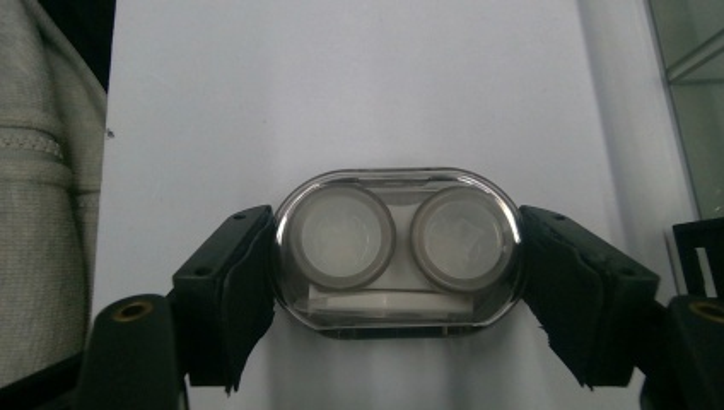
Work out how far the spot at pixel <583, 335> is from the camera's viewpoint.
~2.6 inches
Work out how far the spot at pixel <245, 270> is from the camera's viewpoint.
~2.8 inches
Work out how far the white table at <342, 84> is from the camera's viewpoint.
~4.6 inches
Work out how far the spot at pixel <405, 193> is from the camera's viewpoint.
~3.3 inches
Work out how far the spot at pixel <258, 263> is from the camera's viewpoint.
~3.0 inches
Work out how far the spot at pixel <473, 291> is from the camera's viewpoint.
~3.1 inches
